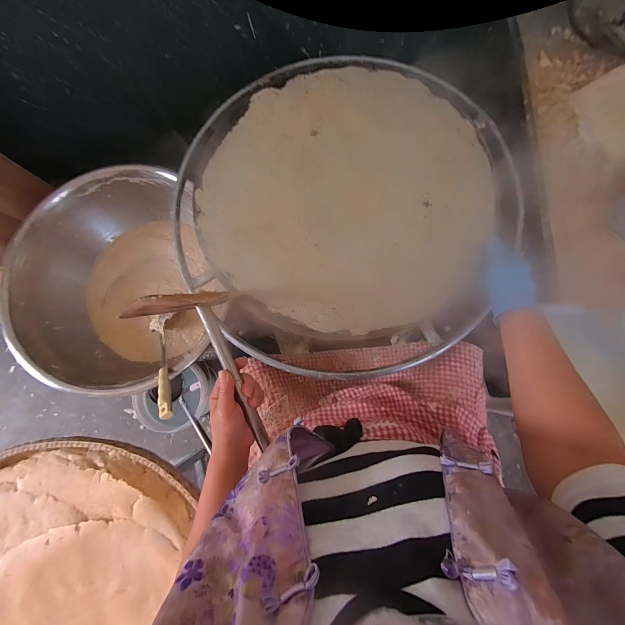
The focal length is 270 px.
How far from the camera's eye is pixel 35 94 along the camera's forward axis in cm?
84.8

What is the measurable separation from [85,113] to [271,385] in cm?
111.3

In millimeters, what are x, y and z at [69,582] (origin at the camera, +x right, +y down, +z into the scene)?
(-515, 572, 577)

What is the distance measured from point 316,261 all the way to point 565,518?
1.426ft

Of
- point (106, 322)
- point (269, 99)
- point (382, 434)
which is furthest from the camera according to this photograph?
point (106, 322)

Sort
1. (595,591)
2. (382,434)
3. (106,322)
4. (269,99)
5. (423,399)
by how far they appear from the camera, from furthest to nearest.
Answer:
(106,322) → (269,99) → (423,399) → (382,434) → (595,591)

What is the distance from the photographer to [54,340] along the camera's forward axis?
74.8 cm

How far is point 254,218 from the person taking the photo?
1.738 feet

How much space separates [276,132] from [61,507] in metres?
0.924

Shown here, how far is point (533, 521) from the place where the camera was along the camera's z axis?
22.7 cm

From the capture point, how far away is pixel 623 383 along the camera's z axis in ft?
2.109

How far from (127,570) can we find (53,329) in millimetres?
638

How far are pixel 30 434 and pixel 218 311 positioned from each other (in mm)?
1051

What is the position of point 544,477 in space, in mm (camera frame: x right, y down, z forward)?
(260, 185, 305)

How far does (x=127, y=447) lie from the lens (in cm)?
62.6

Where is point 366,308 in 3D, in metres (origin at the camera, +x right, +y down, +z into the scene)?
(0.099, -0.007, 0.497)

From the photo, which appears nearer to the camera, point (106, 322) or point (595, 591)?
point (595, 591)

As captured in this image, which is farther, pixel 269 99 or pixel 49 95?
pixel 49 95

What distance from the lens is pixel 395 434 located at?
0.402 metres

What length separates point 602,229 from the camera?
0.523 m

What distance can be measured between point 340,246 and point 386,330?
0.178 m

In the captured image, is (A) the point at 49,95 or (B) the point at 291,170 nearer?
(B) the point at 291,170

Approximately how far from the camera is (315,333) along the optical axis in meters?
0.487
